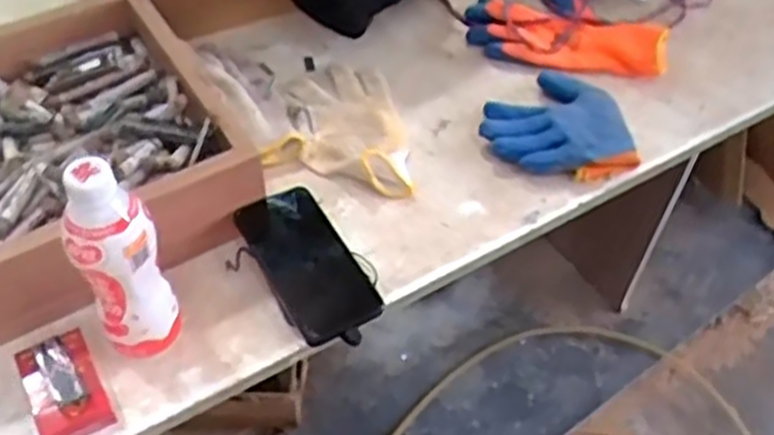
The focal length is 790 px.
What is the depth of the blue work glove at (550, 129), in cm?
86.9
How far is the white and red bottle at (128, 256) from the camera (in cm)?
61.4
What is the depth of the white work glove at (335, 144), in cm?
85.3
